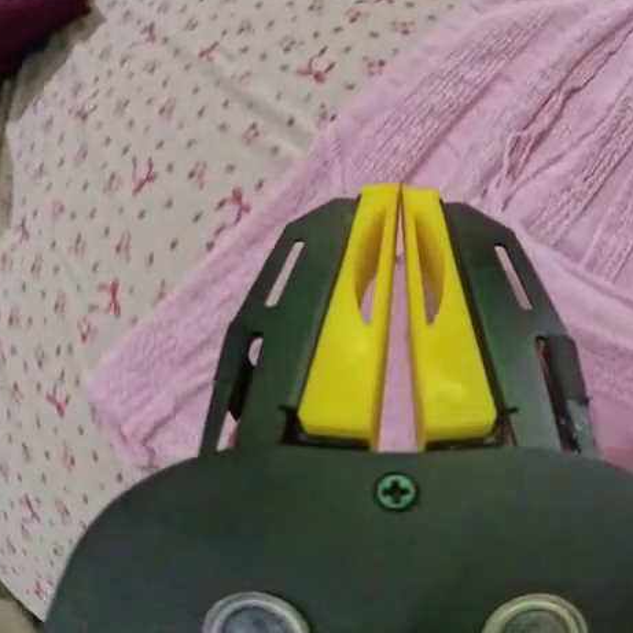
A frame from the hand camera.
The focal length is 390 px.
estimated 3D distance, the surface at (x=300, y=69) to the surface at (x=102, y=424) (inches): 12.5
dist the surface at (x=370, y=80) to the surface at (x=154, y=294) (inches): 8.9
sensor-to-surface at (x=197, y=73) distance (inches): 11.3
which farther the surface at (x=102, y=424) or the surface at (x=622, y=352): surface at (x=102, y=424)
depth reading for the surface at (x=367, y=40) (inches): 9.9
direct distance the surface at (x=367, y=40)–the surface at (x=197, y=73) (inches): 6.0
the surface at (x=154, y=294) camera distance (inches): 10.9
